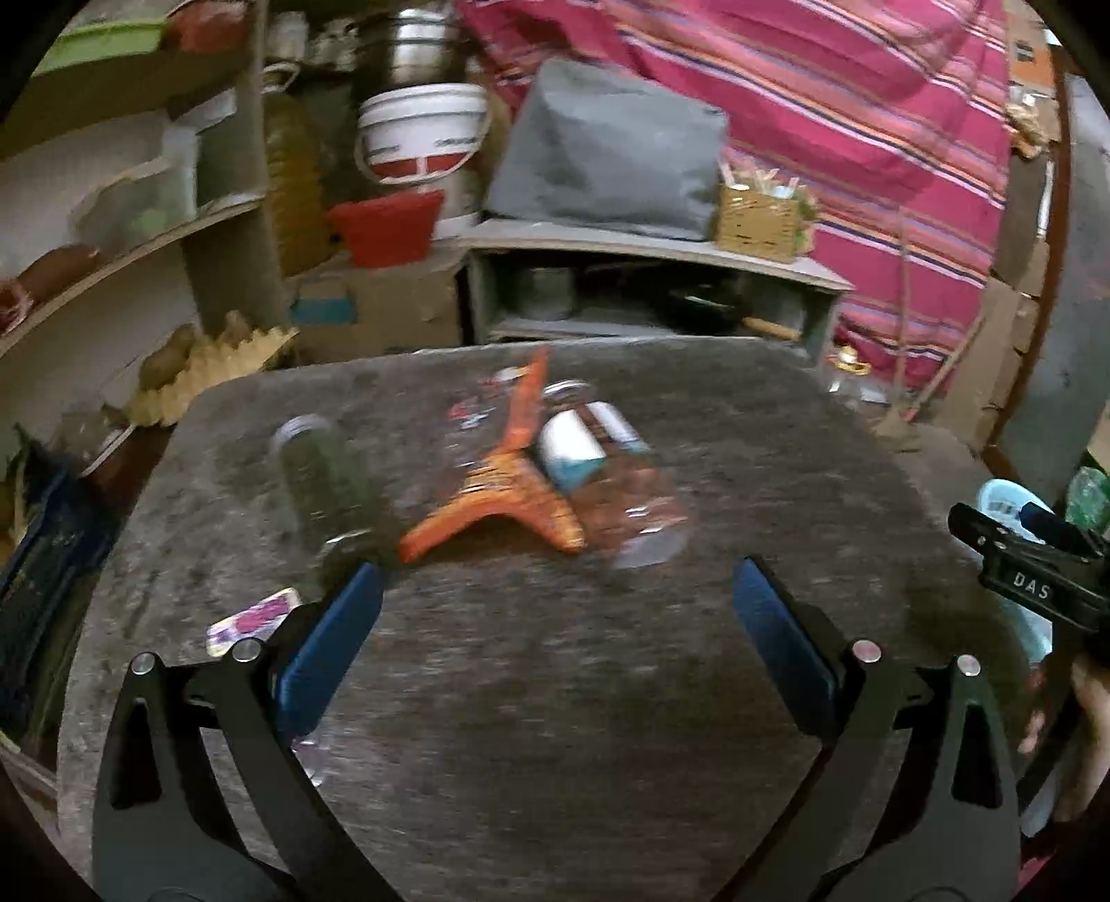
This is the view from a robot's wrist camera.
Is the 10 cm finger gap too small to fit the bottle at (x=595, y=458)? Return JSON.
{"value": false}
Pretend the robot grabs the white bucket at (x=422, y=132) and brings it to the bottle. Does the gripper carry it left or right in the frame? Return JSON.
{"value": "right"}
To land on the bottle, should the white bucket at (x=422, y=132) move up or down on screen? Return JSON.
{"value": "down"}
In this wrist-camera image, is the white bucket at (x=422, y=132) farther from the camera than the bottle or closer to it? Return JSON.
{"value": "farther"}
